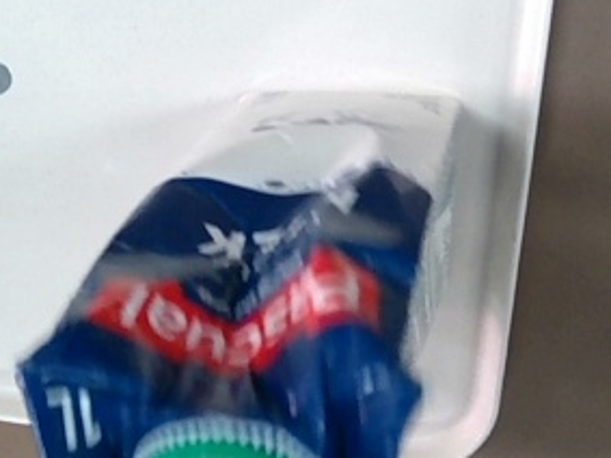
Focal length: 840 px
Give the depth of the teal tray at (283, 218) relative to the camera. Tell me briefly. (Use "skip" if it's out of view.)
skip

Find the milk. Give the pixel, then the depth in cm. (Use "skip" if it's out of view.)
(253, 364), 11.3 cm

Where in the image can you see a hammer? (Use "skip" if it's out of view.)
skip

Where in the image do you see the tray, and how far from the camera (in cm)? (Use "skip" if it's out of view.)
(59, 169), 32.0 cm

